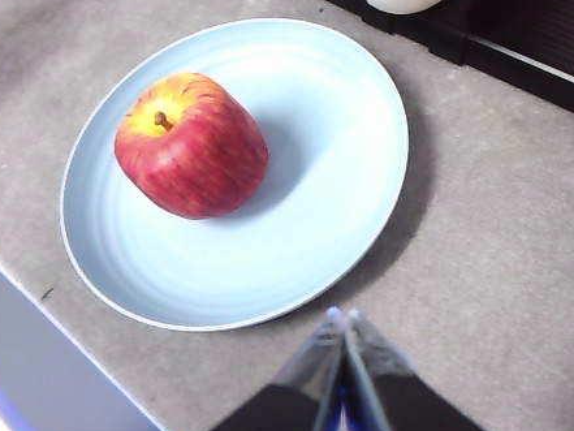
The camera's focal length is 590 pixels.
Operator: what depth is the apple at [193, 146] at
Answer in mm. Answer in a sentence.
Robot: It's about 286 millimeters away.
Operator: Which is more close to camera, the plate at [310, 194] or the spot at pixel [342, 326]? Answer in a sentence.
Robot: I'd say the spot at pixel [342, 326].
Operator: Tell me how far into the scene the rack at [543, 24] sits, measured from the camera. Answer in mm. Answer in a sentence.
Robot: I'd estimate 334 millimeters.
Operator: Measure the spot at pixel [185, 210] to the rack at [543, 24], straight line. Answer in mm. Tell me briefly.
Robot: 232 millimeters
